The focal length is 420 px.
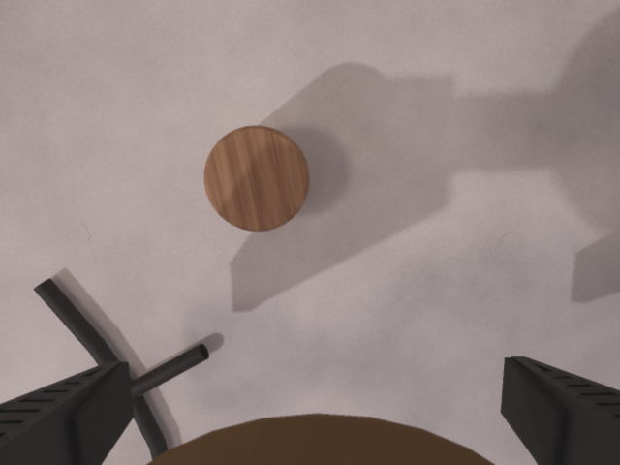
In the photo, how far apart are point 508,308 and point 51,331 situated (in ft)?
0.540

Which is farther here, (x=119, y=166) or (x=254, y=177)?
(x=119, y=166)

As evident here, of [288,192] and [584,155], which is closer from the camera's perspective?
[288,192]

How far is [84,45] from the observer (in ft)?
0.440

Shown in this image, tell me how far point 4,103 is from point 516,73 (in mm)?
167

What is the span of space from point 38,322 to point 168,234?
2.28 inches

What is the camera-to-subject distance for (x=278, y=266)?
14.8 cm

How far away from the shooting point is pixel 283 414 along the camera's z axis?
0.520 ft

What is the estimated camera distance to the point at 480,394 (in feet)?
0.517

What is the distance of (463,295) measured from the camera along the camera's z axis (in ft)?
0.493

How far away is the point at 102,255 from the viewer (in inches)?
5.78

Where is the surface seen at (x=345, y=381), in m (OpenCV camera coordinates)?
(0.013, 0.055, 0.156)

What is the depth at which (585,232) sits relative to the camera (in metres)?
0.146

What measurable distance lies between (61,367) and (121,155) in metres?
0.082

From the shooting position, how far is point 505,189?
14.4cm

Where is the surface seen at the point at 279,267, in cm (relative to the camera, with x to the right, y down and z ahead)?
(-1.1, 1.2, 14.8)

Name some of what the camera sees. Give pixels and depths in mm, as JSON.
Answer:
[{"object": "cylinder", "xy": [257, 178], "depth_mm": 116}]
